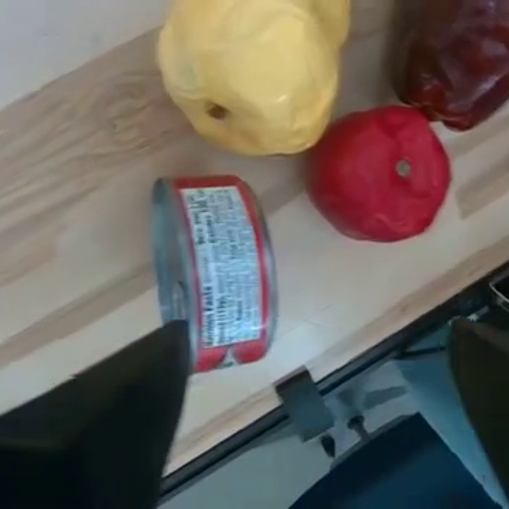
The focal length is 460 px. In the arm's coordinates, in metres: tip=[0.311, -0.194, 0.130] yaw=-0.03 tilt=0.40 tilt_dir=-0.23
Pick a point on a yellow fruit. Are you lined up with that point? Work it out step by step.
Yellow fruit: pixel (248, 50)
Where the gripper would land: (241, 241)
Offset right in the image ~ 0.006 m
Offset up in the image ~ 0.063 m
Image right, in the arm's axes = (cos(yaw), sin(yaw)) = (cos(-0.03), sin(-0.03)) = (1.000, -0.030)
Image up, in the arm's axes = (-sin(yaw), cos(yaw)) = (0.030, 1.000)
Move = offset right * image right + offset up * image up = 0.006 * (1.000, -0.030) + 0.063 * (0.030, 1.000) = (0.008, 0.063) m
Goal = tip + move = (0.311, -0.194) + (0.008, 0.063) = (0.319, -0.131) m
Length of the move = sqrt(0.008**2 + 0.063**2) = 0.064 m
Lined up (within 0.02 m)? 0.064 >= 0.02, so no
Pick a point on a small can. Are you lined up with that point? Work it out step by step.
Small can: pixel (214, 260)
Where the gripper would land: (241, 241)
Offset right in the image ~ -0.011 m
Offset up in the image ~ -0.005 m
Image right, in the arm's axes = (cos(yaw), sin(yaw)) = (cos(-0.03), sin(-0.03)) = (1.000, -0.030)
Image up, in the arm's axes = (-sin(yaw), cos(yaw)) = (0.030, 1.000)
Move = offset right * image right + offset up * image up = -0.011 * (1.000, -0.030) + (-0.005) * (0.030, 1.000) = (-0.011, -0.005) m
Goal = tip + move = (0.311, -0.194) + (-0.011, -0.005) = (0.300, -0.199) m
Length of the move = sqrt((-0.011)**2 + (-0.005)**2) = 0.012 m
Lined up (within 0.02 m)? 0.012 < 0.02, so yes
